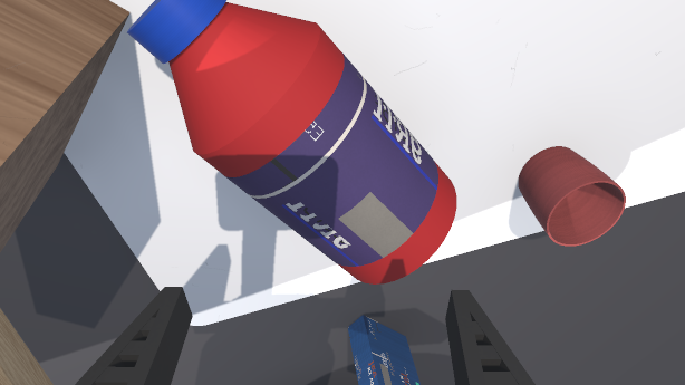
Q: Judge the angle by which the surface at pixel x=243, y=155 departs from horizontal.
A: 19°
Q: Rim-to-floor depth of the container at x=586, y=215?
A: 33mm
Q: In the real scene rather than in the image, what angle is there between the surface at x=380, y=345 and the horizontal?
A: 90°
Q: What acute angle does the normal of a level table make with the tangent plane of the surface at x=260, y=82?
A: 50°
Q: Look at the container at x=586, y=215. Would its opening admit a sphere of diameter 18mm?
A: yes
